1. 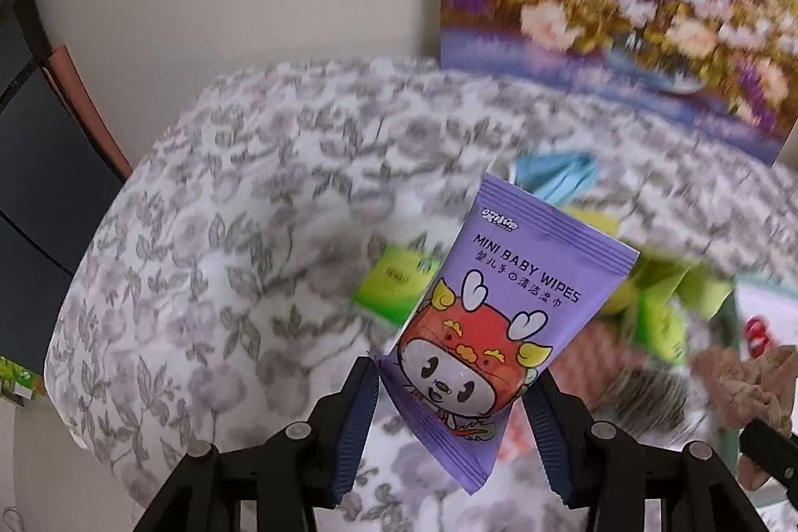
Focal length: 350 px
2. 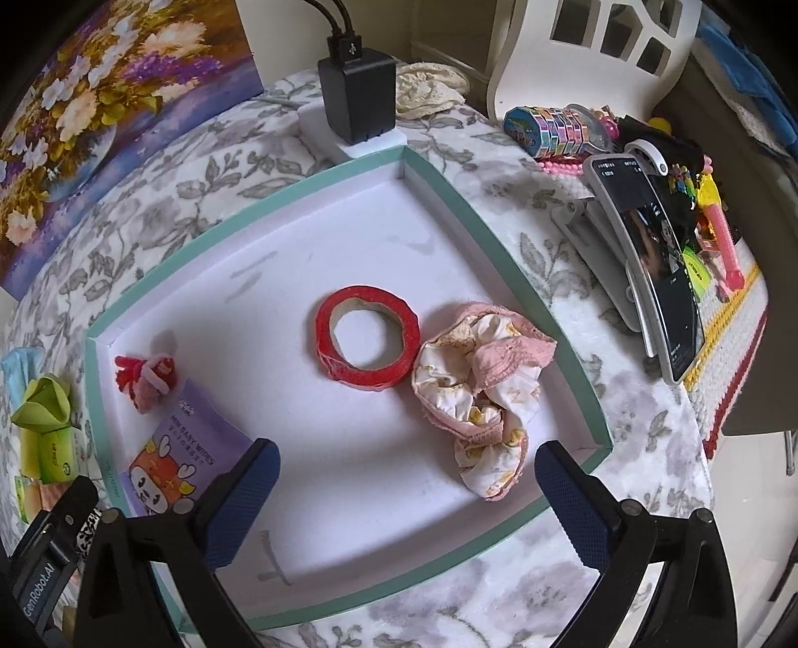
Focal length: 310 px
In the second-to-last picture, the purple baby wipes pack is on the right.
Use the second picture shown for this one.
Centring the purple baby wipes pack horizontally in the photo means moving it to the right.
